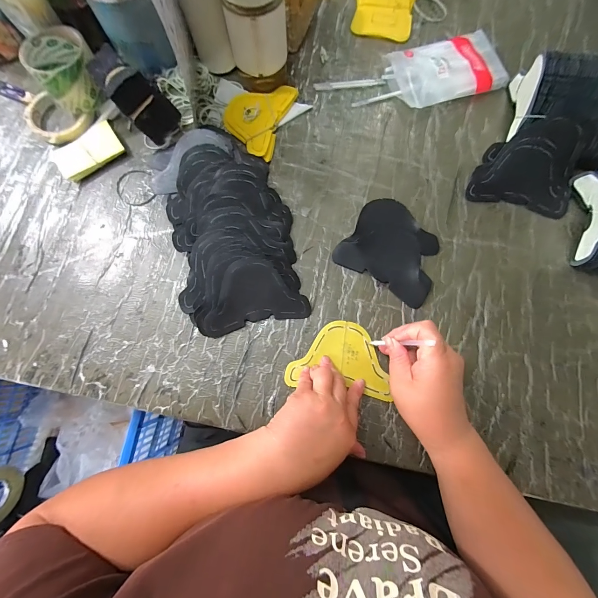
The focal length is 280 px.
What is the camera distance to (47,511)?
24.4cm

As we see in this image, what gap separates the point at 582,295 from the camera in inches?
14.74

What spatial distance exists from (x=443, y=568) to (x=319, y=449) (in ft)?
0.384

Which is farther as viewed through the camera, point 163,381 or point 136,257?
point 136,257

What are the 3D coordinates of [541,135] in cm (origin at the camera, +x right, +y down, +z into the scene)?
(32.8, -22.1, 38.3)

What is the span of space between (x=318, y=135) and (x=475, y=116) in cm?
24.5

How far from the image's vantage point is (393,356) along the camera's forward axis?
0.301m

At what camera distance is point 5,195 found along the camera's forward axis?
0.417 meters

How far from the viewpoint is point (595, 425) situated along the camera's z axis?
336mm

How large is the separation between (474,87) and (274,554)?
24.43 inches

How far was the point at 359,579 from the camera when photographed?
19.5 centimetres

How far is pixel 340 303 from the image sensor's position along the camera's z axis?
14.86 inches

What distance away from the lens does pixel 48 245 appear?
0.399 meters

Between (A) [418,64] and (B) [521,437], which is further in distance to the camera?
(A) [418,64]

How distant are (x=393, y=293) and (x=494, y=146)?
26.4 cm

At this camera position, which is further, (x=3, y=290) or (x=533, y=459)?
(x=3, y=290)

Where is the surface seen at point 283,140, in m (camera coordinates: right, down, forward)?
(-0.023, -0.246, 0.437)

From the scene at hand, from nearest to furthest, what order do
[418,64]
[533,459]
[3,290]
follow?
[533,459] < [3,290] < [418,64]

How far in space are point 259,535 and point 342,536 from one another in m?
0.065

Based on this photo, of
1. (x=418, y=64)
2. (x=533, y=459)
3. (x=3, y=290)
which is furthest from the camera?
(x=418, y=64)

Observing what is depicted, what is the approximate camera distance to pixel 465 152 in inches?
16.71

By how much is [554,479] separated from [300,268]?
385 mm

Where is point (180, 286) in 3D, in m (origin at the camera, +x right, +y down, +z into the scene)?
(-0.162, -0.017, 0.387)
